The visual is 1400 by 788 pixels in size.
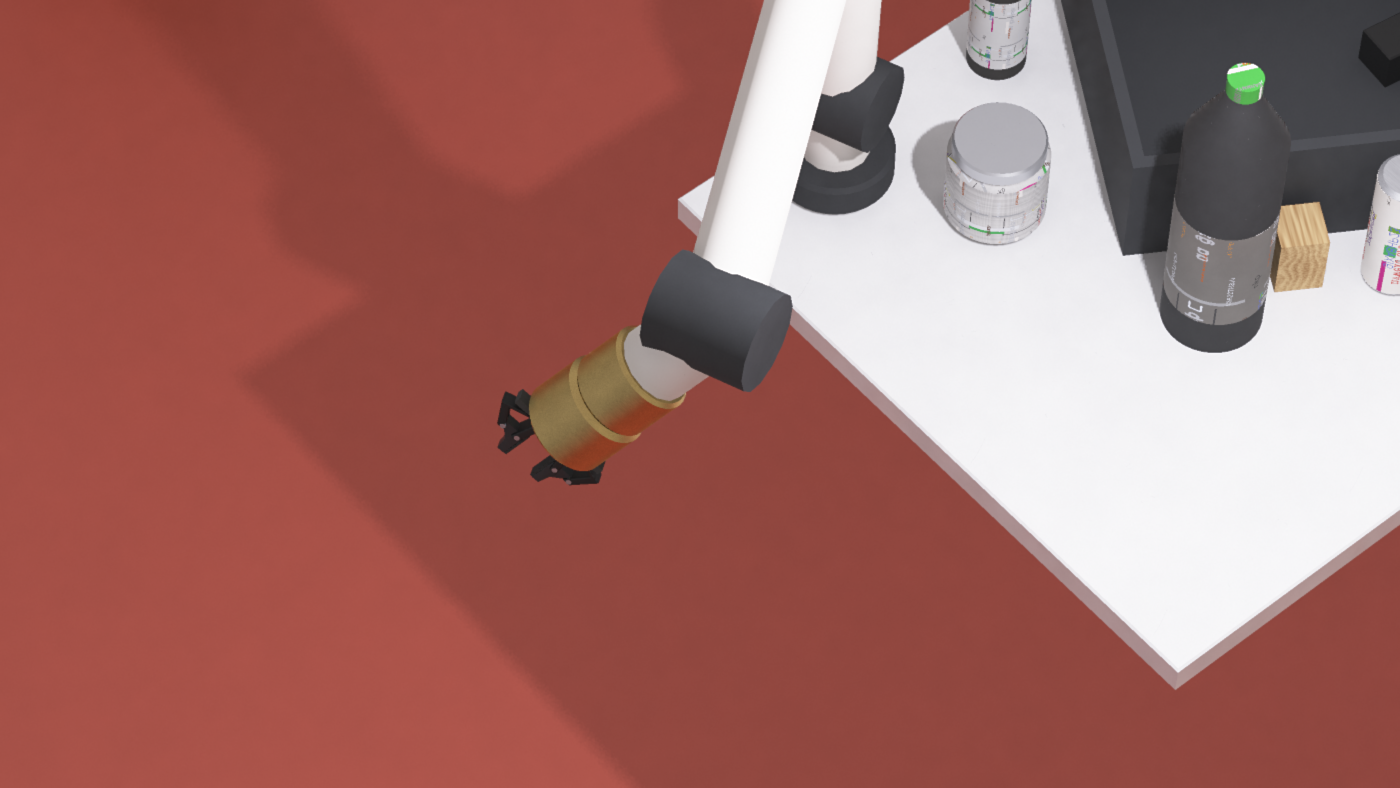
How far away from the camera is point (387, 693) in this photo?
4973mm

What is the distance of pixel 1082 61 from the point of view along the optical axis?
4.331 m

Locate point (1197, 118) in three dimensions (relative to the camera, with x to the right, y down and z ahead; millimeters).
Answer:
(403, -223, 4004)

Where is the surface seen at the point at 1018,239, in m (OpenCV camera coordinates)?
(0.273, -0.133, 4.240)

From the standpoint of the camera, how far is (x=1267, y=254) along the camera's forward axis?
409.5cm

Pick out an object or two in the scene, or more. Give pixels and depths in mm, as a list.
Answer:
- block (1300, 248): 4170 mm
- bottle (1225, 217): 4029 mm

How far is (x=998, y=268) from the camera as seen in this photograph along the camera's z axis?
13.878ft

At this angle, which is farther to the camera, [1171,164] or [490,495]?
[490,495]

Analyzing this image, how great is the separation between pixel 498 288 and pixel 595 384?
5.077 ft

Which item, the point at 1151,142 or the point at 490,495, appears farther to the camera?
the point at 490,495

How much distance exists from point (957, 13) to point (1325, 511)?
1.533 meters

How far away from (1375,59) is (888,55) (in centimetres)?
119.8

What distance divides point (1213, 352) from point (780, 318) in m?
0.607

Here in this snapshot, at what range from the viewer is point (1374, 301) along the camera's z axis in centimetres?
421.1

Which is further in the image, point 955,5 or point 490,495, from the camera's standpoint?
point 955,5

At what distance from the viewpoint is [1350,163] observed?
4.178 metres

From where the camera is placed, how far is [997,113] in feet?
13.805

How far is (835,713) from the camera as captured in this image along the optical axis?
16.281ft
